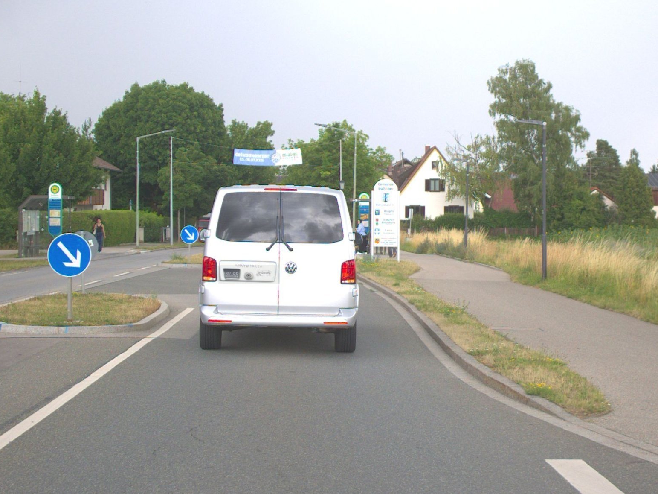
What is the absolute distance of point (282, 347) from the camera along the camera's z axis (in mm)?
17763

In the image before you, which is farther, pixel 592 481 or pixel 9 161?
pixel 9 161

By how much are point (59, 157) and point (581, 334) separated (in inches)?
1811

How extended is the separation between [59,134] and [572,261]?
3284 cm

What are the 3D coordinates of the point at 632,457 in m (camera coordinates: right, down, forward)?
(2.04, 1.41, 9.81)

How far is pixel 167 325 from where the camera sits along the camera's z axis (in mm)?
20878

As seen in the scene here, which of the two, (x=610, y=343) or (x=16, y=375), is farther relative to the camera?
(x=610, y=343)

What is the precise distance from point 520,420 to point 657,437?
4.18 feet

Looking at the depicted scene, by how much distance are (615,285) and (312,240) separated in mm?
16366

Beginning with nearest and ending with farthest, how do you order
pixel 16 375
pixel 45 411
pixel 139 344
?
pixel 45 411 → pixel 16 375 → pixel 139 344

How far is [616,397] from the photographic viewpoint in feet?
42.5

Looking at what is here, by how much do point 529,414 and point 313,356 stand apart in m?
5.01

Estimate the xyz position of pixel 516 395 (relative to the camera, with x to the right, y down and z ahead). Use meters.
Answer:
(1.70, 1.34, 13.24)

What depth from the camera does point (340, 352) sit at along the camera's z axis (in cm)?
1744

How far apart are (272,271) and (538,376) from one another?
3.66 m

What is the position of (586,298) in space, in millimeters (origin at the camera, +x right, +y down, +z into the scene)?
(5403, 1072, 30584)

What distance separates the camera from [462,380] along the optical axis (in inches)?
579

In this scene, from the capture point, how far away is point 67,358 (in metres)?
15.7

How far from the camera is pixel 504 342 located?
58.5 ft

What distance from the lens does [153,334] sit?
19576mm

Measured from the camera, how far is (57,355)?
53.1 ft

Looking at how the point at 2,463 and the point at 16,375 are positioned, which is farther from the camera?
the point at 16,375

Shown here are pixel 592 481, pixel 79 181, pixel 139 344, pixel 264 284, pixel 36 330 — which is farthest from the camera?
pixel 79 181
